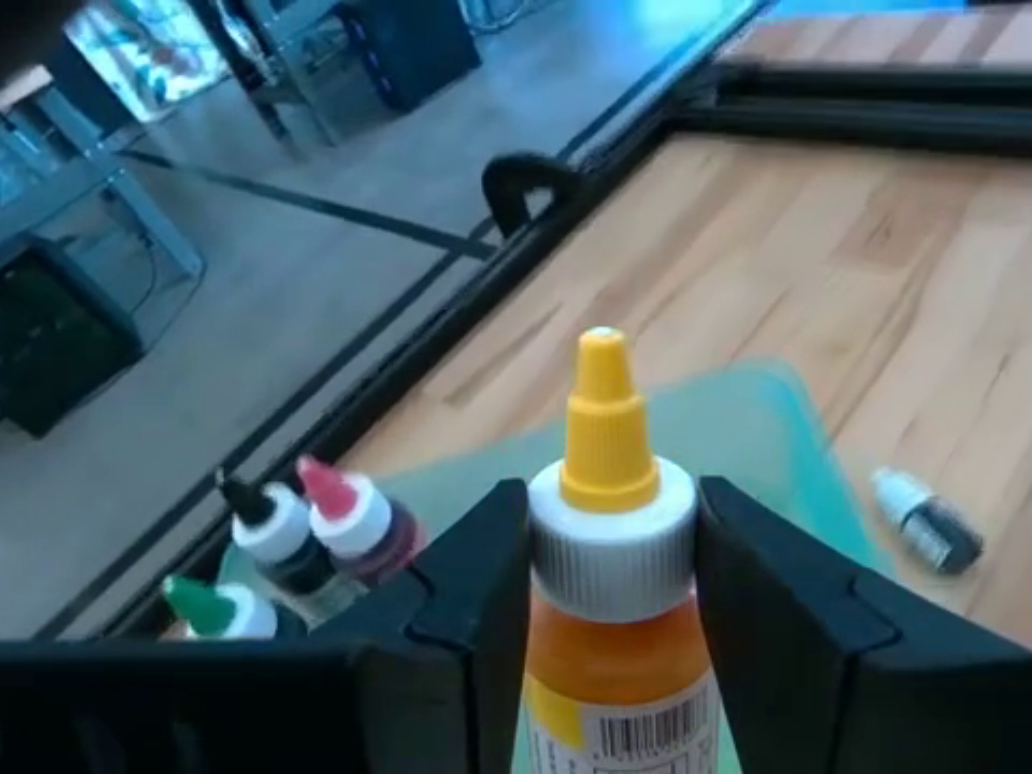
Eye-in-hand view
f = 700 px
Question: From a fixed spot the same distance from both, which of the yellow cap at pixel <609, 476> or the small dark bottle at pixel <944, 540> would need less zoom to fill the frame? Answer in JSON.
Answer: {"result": "the small dark bottle"}

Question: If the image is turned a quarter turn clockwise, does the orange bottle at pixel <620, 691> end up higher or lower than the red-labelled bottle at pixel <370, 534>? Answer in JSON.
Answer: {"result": "lower"}

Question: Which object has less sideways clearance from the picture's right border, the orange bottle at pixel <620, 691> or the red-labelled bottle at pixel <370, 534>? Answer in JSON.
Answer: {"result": "the orange bottle"}

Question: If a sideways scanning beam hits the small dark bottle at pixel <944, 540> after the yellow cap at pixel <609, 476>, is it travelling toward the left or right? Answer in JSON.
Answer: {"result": "right"}

